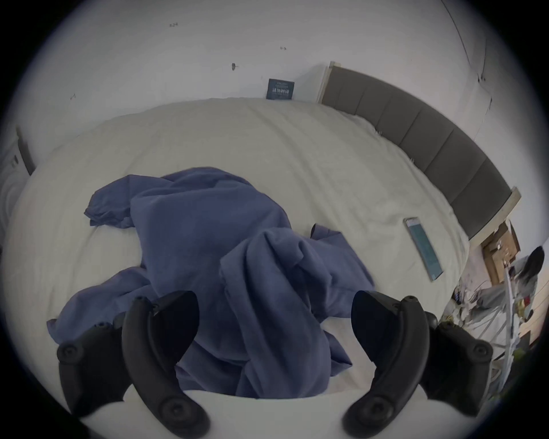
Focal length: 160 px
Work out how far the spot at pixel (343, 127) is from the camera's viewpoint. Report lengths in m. 0.558
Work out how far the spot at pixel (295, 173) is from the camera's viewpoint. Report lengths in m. 0.305
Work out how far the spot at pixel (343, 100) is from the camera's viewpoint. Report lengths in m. 0.700
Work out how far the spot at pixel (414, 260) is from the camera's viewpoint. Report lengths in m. 0.249
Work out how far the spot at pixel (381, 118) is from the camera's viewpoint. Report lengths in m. 0.544
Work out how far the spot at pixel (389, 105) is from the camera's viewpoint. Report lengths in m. 0.484
